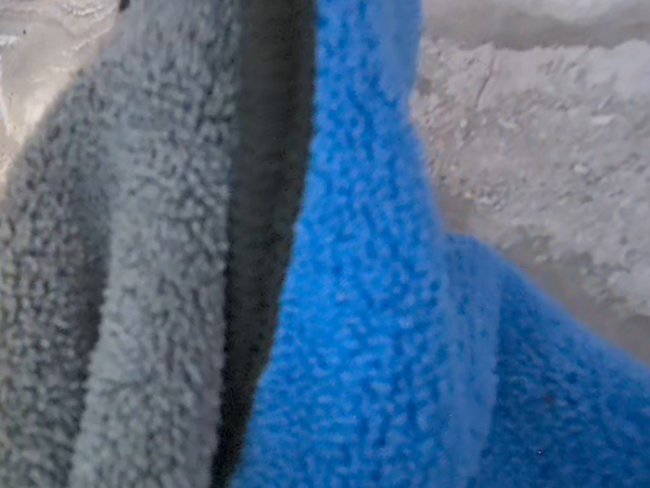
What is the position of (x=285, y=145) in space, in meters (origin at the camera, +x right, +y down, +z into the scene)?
(-0.005, -0.010, 0.077)

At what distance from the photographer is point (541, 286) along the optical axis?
14.6 cm

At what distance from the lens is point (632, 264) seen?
0.144 meters

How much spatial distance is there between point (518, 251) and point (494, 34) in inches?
1.80

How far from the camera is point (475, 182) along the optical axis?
0.156 meters

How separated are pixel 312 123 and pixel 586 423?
0.229ft

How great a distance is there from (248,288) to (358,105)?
0.023m

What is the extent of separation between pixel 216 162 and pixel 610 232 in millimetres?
95

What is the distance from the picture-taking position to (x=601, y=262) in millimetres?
146

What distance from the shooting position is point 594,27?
159mm

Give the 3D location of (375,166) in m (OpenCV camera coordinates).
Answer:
(0.004, -0.008, 0.079)

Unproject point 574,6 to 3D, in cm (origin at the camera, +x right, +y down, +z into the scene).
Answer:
(4.6, -4.3, 16.1)

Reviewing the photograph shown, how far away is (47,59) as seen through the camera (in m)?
0.205

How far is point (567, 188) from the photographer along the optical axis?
0.151 metres

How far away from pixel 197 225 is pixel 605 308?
3.74 inches

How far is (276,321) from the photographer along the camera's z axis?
74 mm

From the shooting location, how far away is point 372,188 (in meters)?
0.078
